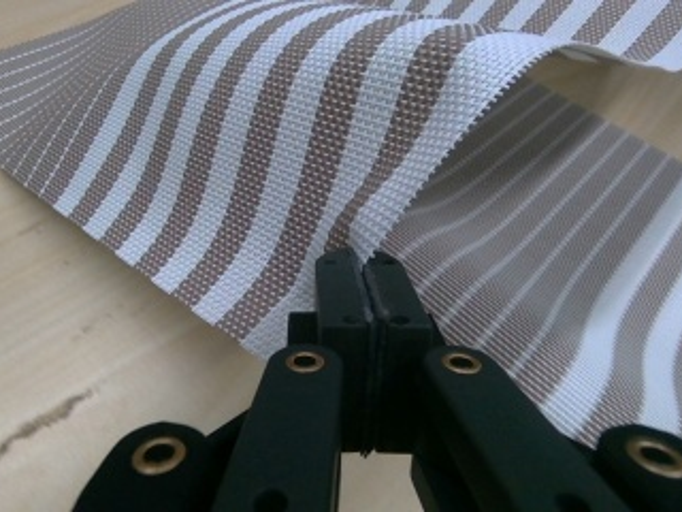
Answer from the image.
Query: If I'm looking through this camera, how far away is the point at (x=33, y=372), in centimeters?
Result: 16 centimeters
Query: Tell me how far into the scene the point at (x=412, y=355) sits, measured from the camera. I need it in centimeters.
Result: 8 centimeters
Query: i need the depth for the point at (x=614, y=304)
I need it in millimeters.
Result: 208 millimeters
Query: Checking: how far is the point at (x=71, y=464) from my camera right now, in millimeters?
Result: 143 millimeters
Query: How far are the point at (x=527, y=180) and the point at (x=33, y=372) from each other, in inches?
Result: 9 inches
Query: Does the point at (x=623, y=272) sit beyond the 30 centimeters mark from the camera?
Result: nope
